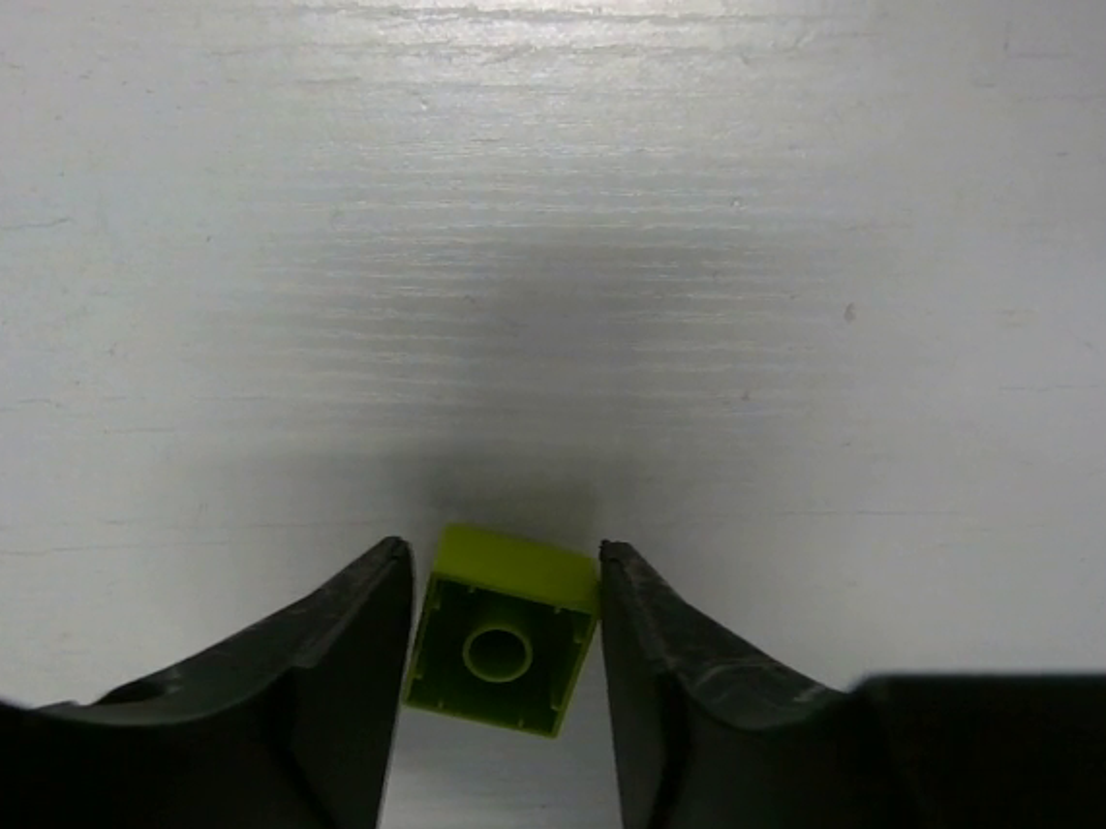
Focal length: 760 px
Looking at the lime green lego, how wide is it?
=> 3.2 cm
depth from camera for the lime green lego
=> 14.5 cm
